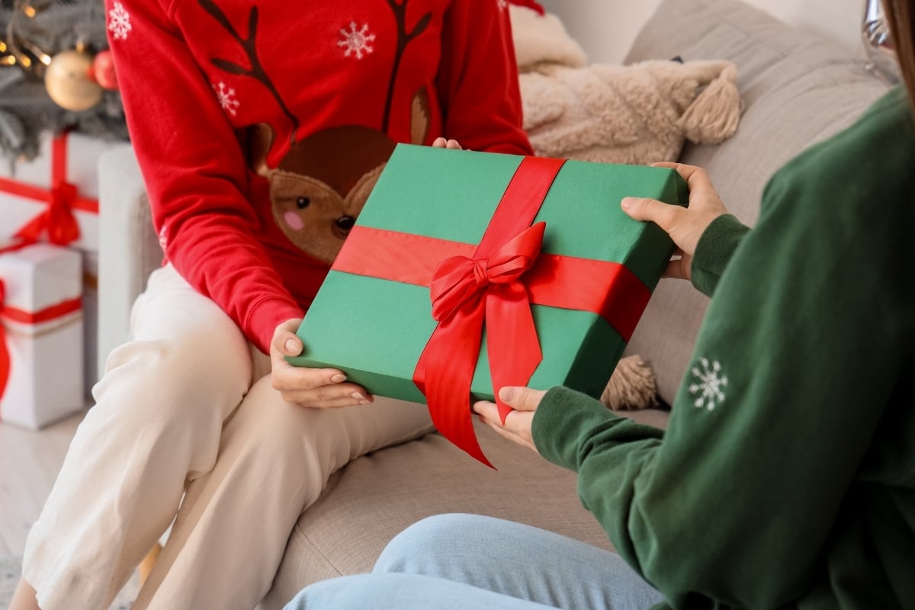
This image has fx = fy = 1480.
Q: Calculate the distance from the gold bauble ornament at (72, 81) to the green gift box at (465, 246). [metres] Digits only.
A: 0.963
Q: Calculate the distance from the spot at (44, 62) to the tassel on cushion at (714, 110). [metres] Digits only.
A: 0.987
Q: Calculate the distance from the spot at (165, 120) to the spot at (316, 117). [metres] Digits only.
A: 0.158
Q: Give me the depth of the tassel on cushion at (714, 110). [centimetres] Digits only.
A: 166.5
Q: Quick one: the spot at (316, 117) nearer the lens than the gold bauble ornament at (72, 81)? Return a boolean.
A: True
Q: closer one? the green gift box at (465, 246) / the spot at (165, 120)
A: green gift box at (465, 246)
